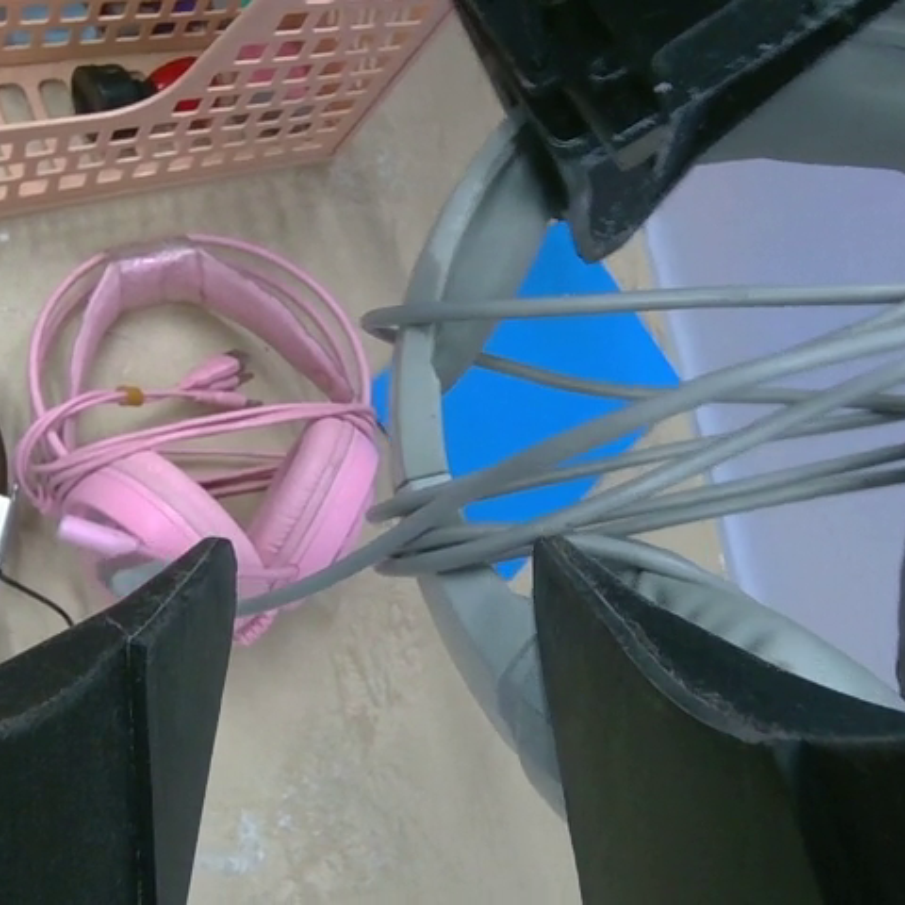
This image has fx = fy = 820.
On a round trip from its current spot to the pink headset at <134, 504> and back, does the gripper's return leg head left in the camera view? no
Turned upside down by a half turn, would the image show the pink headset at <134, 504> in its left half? no
